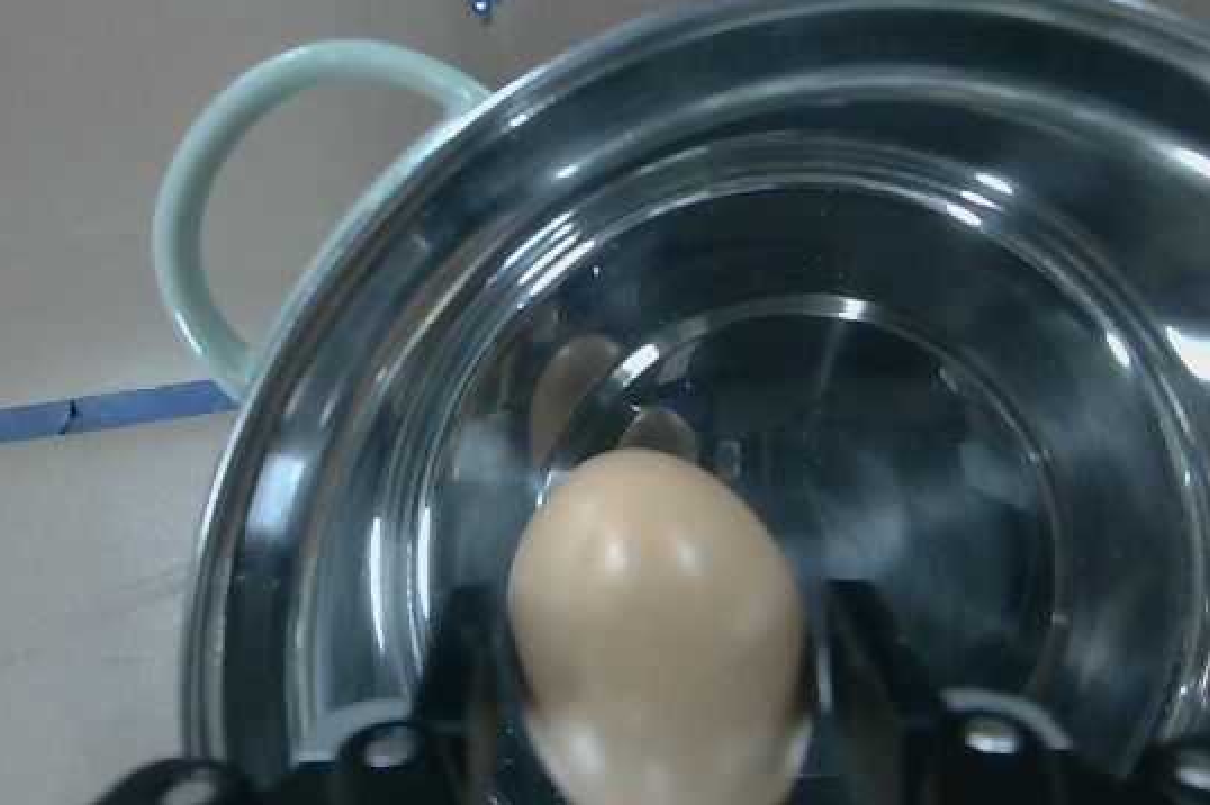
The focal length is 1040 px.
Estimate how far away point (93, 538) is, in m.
0.31
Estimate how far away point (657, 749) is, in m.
0.15
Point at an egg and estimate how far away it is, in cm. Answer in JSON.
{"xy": [655, 608], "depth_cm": 15.7}
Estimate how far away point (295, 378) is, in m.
0.18
